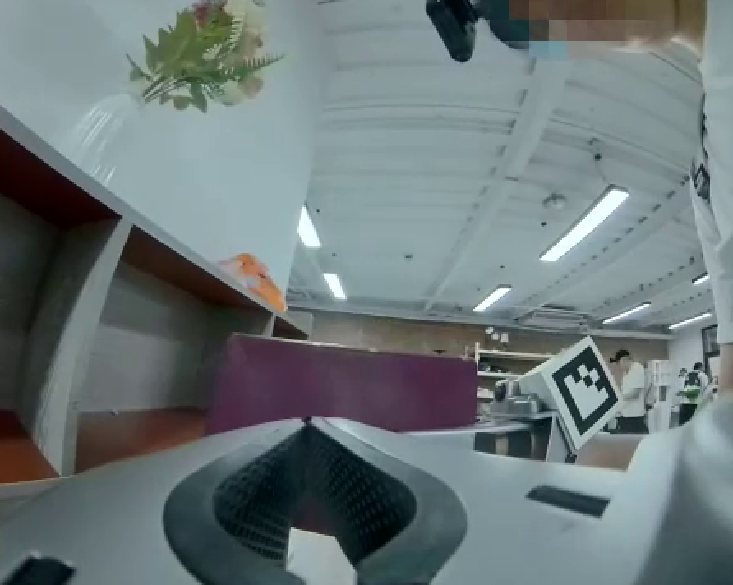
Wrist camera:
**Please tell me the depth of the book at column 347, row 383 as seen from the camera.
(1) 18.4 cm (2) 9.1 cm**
1

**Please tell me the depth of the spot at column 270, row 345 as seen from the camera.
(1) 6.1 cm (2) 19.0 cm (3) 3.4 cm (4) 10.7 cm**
2

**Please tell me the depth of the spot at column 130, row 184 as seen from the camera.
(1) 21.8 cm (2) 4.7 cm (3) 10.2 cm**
1

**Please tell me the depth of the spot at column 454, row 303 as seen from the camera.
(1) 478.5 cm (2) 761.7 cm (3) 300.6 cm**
1

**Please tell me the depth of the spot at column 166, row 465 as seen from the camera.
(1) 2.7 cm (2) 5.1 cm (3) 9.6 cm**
2

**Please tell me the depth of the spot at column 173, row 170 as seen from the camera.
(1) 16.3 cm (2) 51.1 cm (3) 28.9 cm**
3

